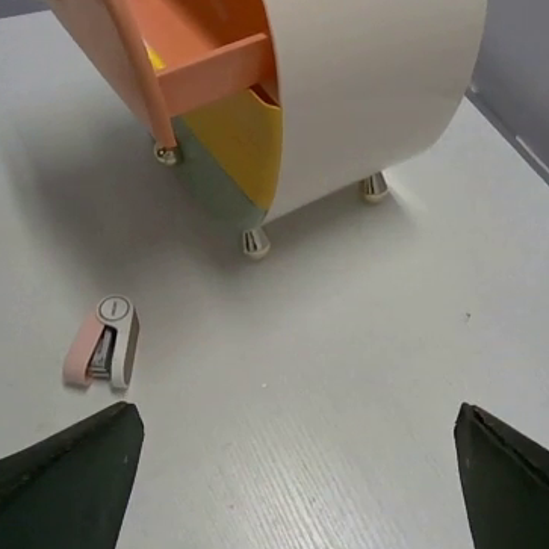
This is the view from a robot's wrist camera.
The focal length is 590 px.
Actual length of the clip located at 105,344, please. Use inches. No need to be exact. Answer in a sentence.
The overall length of the clip located at 105,344 works out to 2 inches.
